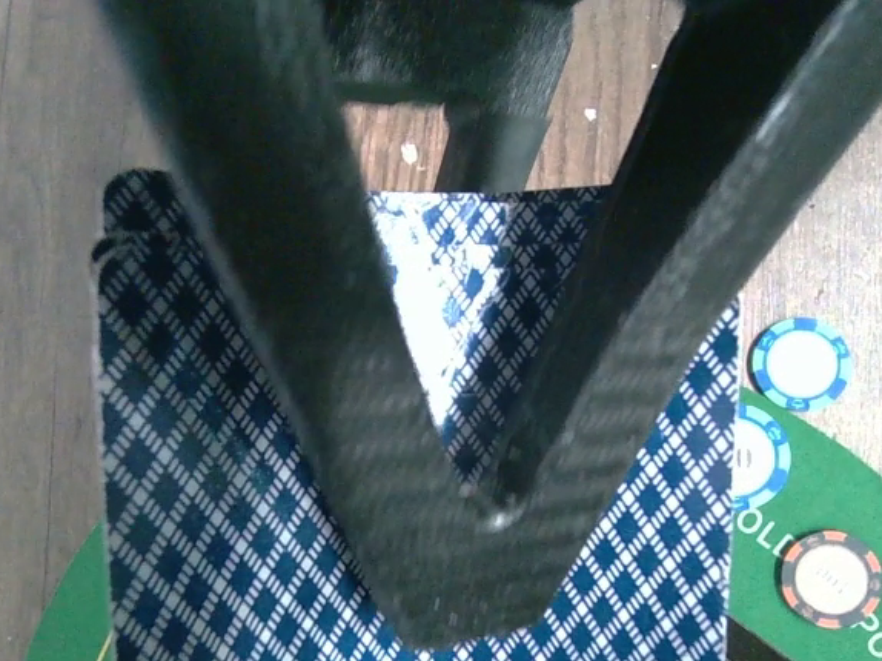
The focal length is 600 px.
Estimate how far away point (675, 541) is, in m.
0.062
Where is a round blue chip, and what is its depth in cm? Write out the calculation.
Location: (799, 360)
Edge pixels: (767, 329), (837, 399)
Size in the image = √((837 - 767)² + (399 - 329)²) = 99 px
True size ≈ 4.1 cm
Distance from the camera = focal length × true size / size in the image = 600 × 4.1 / 99 = 24.8 cm
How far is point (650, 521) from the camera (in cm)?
6.2
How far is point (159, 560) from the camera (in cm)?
5.2
